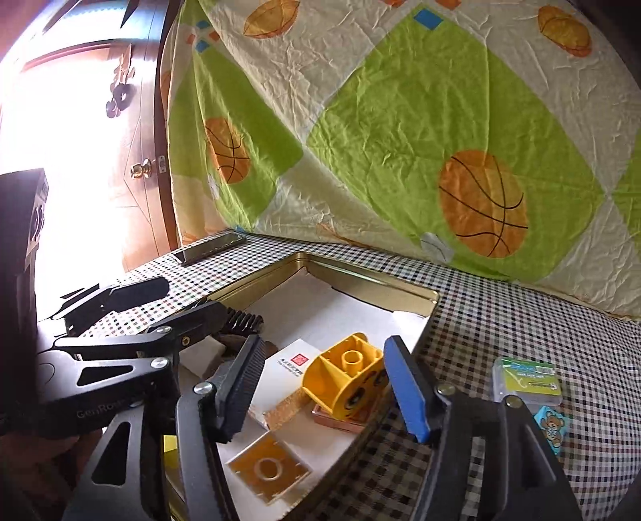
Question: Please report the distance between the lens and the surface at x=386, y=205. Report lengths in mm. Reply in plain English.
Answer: The z-distance from the camera to the surface at x=386, y=205 is 385 millimetres.

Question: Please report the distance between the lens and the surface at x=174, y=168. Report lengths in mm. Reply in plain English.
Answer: The z-distance from the camera to the surface at x=174, y=168 is 528 millimetres.

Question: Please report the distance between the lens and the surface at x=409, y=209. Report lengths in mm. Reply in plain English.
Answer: The z-distance from the camera to the surface at x=409, y=209 is 362 millimetres.

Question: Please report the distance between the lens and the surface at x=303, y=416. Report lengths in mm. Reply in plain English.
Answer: The z-distance from the camera to the surface at x=303, y=416 is 165 millimetres.

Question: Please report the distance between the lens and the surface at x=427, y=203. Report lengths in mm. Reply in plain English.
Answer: The z-distance from the camera to the surface at x=427, y=203 is 339 millimetres.

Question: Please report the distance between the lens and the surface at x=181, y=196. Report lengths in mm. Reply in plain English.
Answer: The z-distance from the camera to the surface at x=181, y=196 is 569 millimetres.

